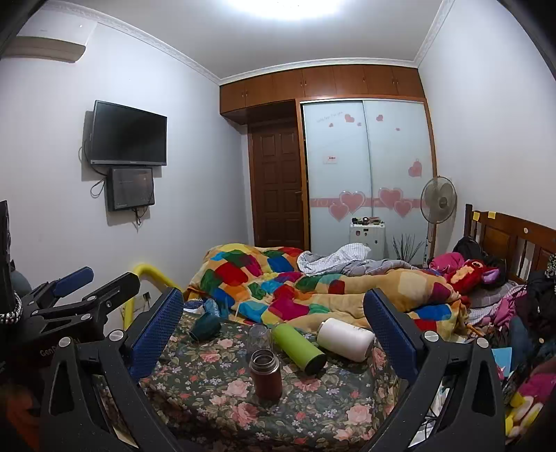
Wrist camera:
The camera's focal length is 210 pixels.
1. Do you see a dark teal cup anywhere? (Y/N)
Y.
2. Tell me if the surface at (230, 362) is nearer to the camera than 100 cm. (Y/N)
Y.
